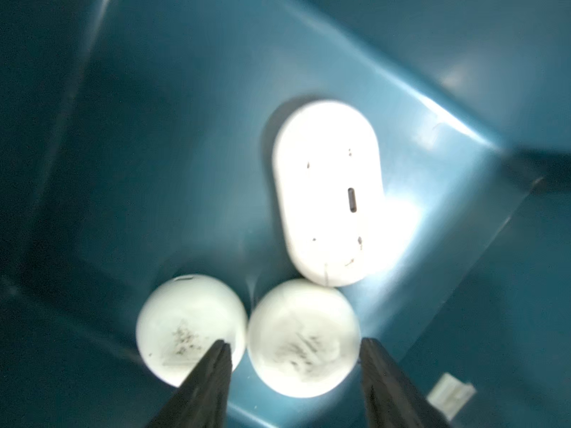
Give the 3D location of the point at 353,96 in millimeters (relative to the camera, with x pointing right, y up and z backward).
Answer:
(30, 48, -103)

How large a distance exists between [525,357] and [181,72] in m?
0.160

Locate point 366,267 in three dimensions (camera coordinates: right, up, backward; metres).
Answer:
(0.032, -0.020, -0.093)

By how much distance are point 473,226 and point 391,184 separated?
0.043 m

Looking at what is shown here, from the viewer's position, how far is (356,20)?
8.5cm

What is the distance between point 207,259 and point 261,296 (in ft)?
0.104

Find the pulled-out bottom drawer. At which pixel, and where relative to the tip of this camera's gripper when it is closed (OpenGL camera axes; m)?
(175, 167), offset (-0.054, 0.070, -0.016)

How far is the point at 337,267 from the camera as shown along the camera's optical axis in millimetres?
92

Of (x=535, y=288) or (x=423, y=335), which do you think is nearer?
(x=535, y=288)

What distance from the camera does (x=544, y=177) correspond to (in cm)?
9.6

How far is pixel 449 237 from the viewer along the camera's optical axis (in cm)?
11.0

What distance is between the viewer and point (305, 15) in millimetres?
99

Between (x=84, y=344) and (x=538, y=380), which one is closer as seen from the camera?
(x=538, y=380)

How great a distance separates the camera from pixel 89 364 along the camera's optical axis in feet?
0.394

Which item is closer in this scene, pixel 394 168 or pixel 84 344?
pixel 394 168

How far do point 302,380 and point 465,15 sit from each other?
0.433 ft

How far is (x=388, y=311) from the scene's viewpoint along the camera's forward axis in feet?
0.388

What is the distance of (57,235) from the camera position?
0.124m
